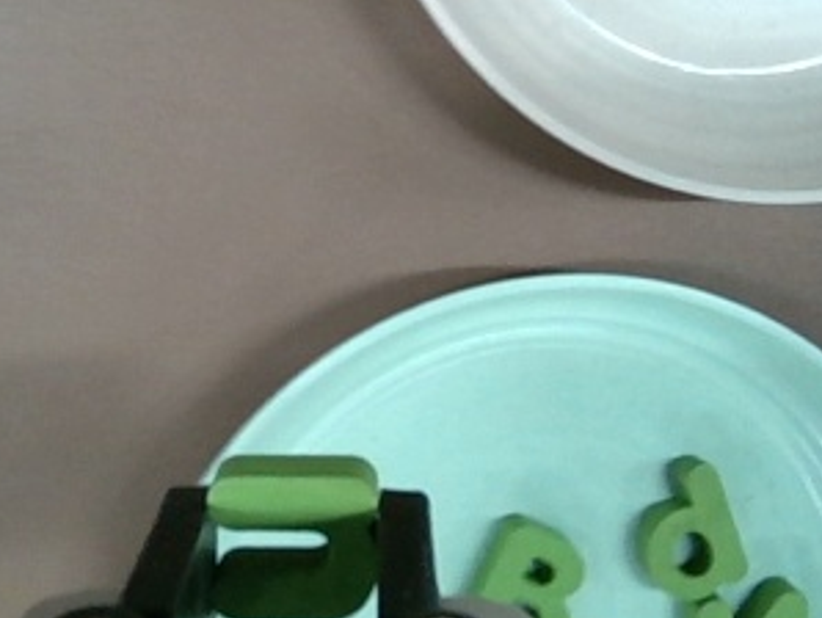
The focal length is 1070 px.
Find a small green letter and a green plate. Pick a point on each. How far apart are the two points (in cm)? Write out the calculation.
Small green letter: at (693, 553), depth ≈ 26.9 cm
Green plate: at (547, 395), depth ≈ 26.0 cm
Offset in the image plane ≈ 5.7 cm
Depth offset = 26.9 - 26.0 = 0.9 cm
Distance = sqrt(offset in the image plane^2 + depth offset^2) = sqrt(5.7^2 + 0.9^2) = 5.8 cm
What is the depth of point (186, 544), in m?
0.14
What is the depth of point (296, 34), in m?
0.26
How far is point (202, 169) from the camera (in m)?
0.26
